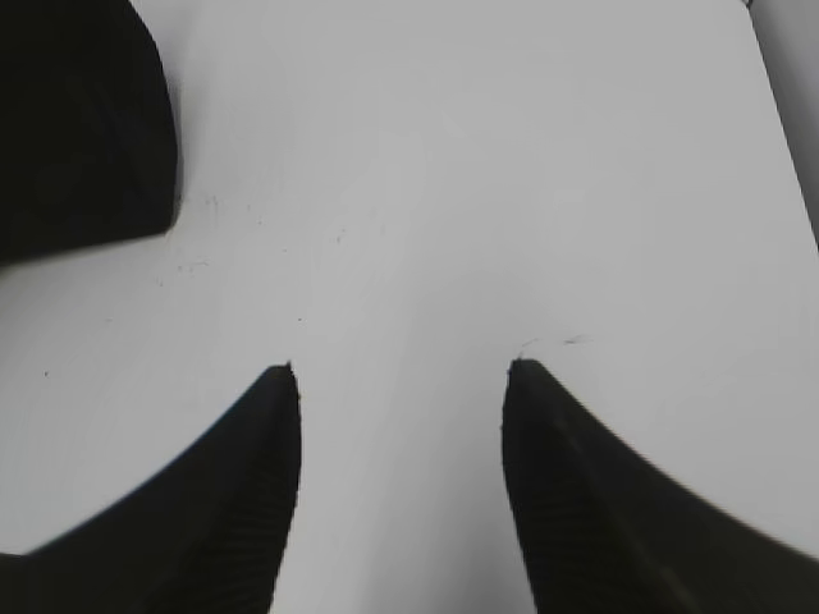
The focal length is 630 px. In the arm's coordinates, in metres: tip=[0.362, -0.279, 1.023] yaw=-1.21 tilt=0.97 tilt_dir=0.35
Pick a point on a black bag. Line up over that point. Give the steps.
Black bag: pixel (86, 118)
Where the gripper would land: (394, 576)
Offset right in the picture ≈ -0.178 m
Offset up in the picture ≈ 0.235 m
Picture right, in the arm's axes = (cos(yaw), sin(yaw)) = (cos(-1.21), sin(-1.21)) = (0.353, -0.936)
Picture up, in the arm's axes = (-sin(yaw), cos(yaw)) = (0.936, 0.353)
Move = offset right × picture right + offset up × picture up = -0.178 × (0.353, -0.936) + 0.235 × (0.936, 0.353) = (0.157, 0.250) m
Goal = tip + move = (0.362, -0.279) + (0.157, 0.250) = (0.519, -0.029) m
Distance to move = √(0.157² + 0.250²) = 0.295 m
Lined up before the move (within 0.02 m)? 0.295 ≥ 0.02, so no
